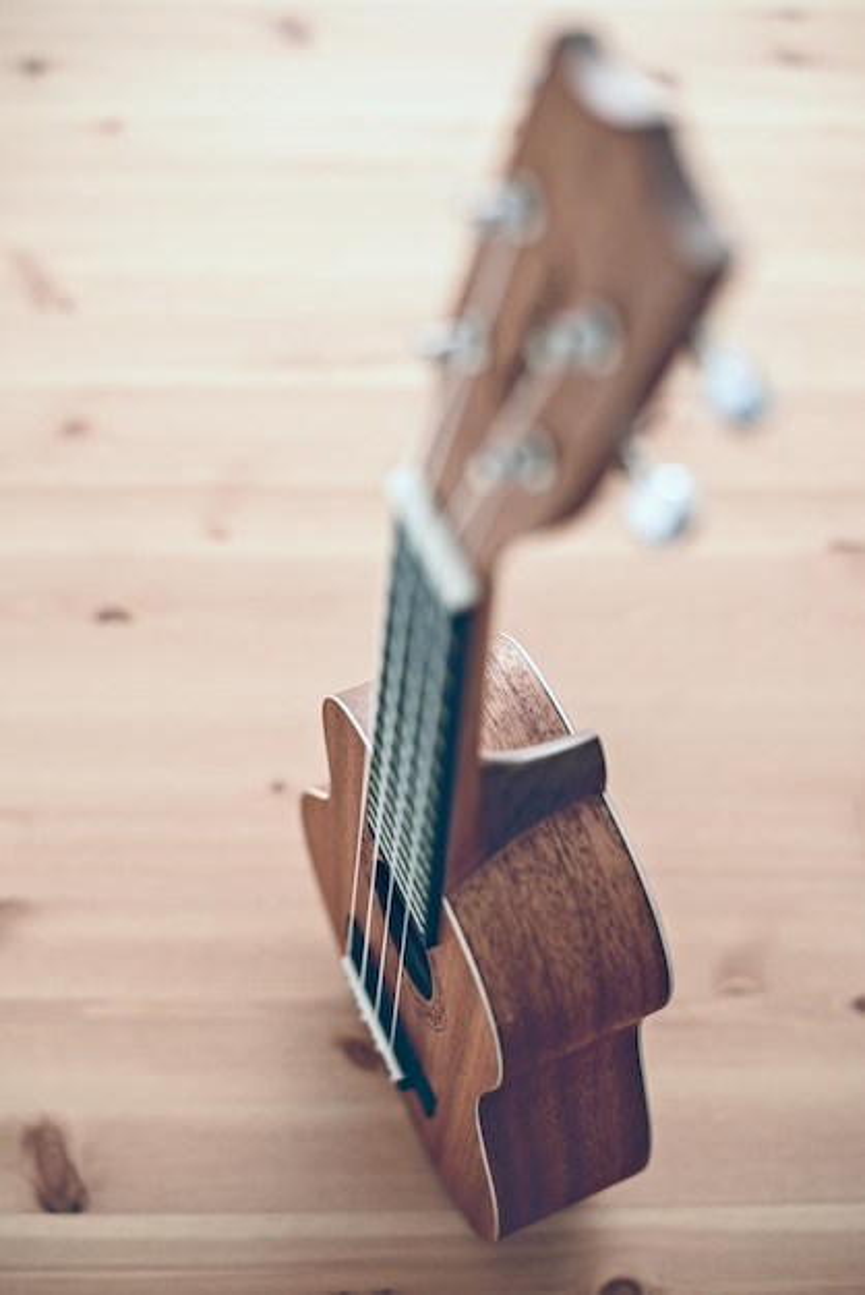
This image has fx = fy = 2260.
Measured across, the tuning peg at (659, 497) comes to 17 millimeters.
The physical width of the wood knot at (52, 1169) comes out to 16 millimeters.
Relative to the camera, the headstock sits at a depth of 504 millimeters.
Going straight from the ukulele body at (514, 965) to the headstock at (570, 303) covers 232 millimeters.
